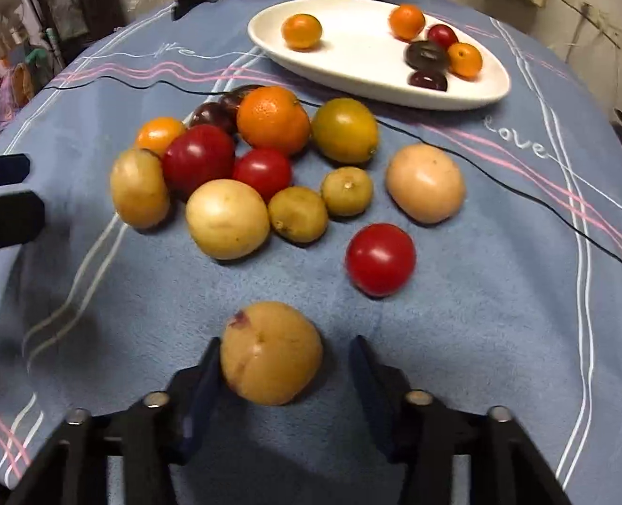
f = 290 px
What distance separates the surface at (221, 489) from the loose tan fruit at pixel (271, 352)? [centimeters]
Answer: 7.1cm.
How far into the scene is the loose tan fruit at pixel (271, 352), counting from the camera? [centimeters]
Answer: 9.4cm.
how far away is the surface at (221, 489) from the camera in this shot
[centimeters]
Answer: 8.8cm.
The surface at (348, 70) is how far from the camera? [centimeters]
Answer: 21.1cm.
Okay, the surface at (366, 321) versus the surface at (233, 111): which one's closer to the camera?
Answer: The surface at (366, 321).
